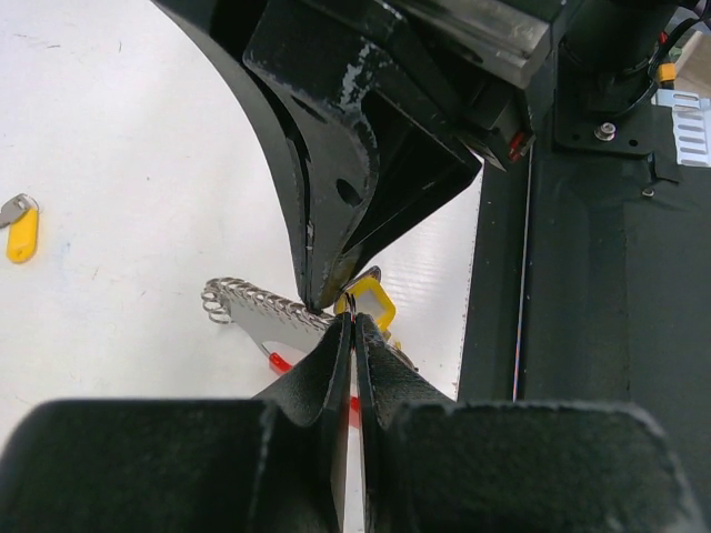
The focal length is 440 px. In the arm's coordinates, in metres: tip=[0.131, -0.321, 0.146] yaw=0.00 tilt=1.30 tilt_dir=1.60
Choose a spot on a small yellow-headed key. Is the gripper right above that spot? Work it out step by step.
Small yellow-headed key: at (23, 230)
Spot straight below the gripper: (372, 387)
Offset right in the picture: about -0.269 m
Offset up in the picture: about 0.119 m
Picture right, in the arm's axes = (cos(yaw), sin(yaw)) = (cos(0.00), sin(0.00)) = (1.000, 0.000)
Picture up, in the arm's axes = (-sin(yaw), cos(yaw)) = (0.000, 1.000)
Move = offset right * picture right + offset up * picture up = -0.269 * (1.000, 0.000) + 0.119 * (0.000, 1.000) = (-0.269, 0.119) m
New position = tip + move = (0.131, -0.321) + (-0.269, 0.119) = (-0.138, -0.202) m
Length of the move = sqrt((-0.269)^2 + 0.119^2) = 0.294 m
Lined up (within 0.02 m)? 0.294 >= 0.02, so no
